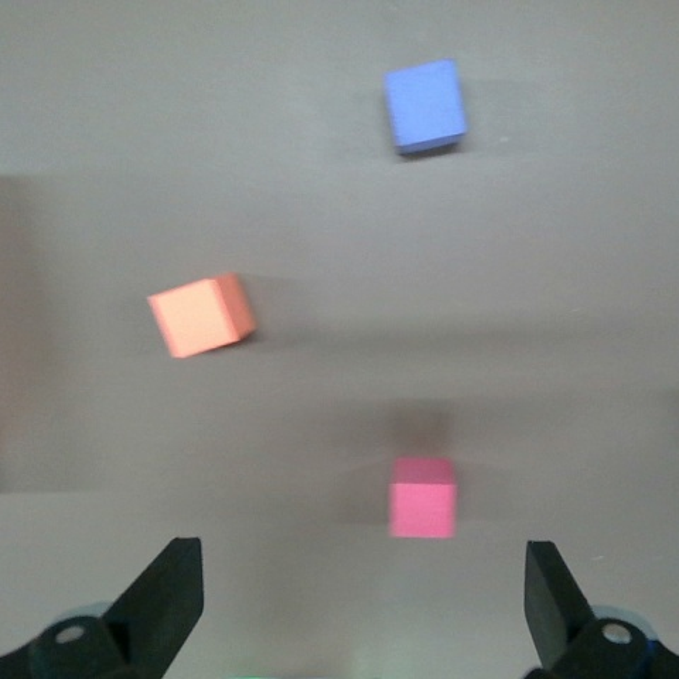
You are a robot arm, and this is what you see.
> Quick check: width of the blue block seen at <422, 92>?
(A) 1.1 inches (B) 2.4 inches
(B)
